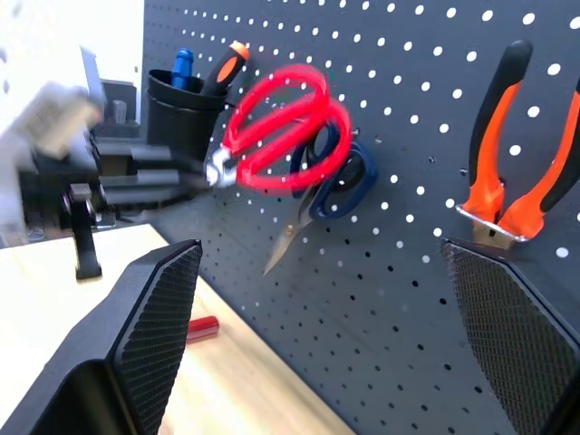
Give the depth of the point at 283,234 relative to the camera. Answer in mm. 376 millimeters
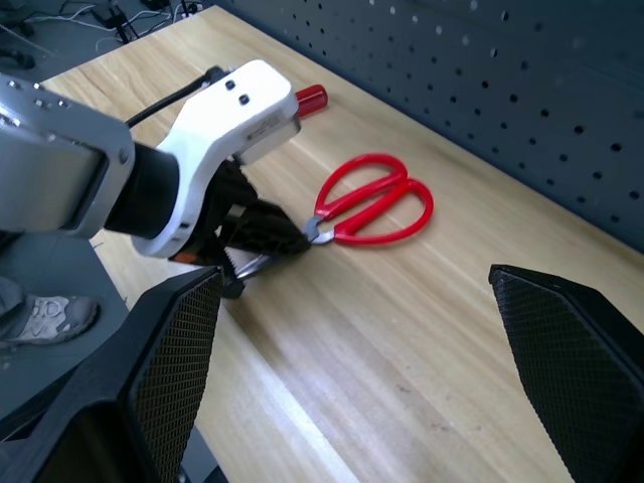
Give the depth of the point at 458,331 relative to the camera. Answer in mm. 247 millimeters
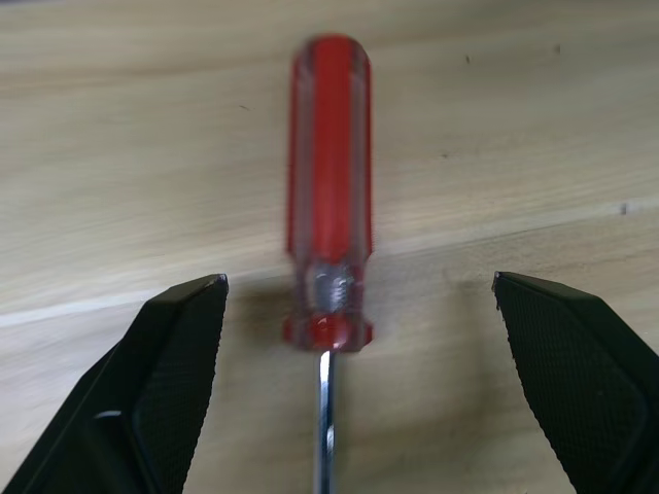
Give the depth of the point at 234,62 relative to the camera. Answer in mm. 132 millimeters
